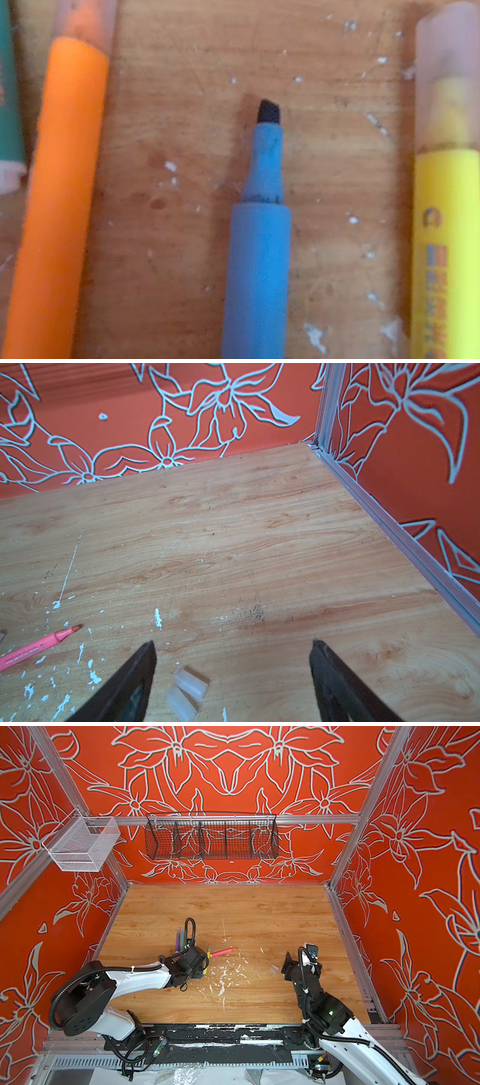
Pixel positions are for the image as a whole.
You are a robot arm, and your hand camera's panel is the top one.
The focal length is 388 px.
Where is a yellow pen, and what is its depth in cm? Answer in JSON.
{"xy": [448, 342], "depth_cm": 8.9}
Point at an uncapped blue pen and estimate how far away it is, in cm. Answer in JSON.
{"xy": [254, 331], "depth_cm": 9.0}
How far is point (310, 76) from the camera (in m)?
0.110
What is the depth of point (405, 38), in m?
0.111
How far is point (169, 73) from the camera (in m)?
0.111
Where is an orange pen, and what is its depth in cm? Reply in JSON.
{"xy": [53, 248], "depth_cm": 9.3}
